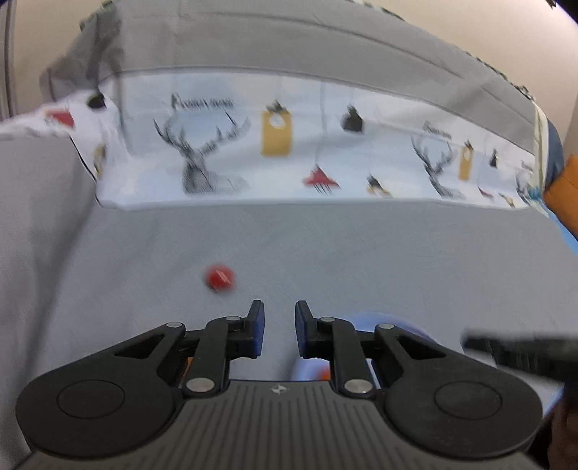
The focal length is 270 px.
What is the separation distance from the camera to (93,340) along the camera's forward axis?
0.22 metres

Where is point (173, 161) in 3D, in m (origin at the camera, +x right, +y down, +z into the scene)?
(-0.214, -0.161, 0.486)

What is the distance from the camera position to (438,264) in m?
0.41

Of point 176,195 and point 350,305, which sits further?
point 176,195

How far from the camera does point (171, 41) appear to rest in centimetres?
38.5

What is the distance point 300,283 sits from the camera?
1.138 ft

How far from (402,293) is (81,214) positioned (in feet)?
1.60

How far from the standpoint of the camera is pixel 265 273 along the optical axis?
351 millimetres

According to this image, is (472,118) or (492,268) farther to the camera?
(472,118)

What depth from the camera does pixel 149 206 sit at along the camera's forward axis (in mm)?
422

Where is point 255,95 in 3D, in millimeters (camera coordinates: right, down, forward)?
(-54, -302, 493)

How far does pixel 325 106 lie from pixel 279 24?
21.5cm

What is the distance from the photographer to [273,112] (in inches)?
20.21

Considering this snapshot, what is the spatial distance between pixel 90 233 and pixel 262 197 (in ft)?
1.01

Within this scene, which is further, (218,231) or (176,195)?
(176,195)

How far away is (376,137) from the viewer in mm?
571

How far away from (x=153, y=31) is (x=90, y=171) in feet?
1.01

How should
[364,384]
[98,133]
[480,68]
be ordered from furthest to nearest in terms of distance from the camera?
[480,68]
[98,133]
[364,384]

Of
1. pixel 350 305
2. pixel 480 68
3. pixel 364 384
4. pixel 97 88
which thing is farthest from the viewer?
pixel 480 68

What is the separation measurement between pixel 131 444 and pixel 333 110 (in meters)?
0.61

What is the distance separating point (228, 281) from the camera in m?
0.31

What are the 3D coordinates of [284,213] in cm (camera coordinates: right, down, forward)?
(0.5, -4.9, 45.9)

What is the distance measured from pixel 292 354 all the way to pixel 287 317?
1.88 inches
